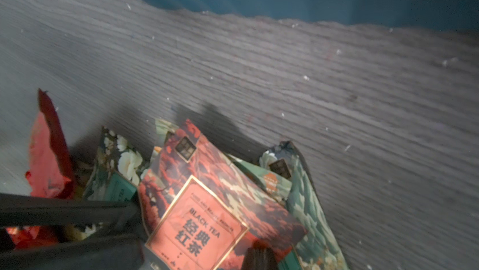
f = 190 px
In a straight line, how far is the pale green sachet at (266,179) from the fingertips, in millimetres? 36 millimetres.
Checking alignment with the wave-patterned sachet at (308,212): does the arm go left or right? Right.
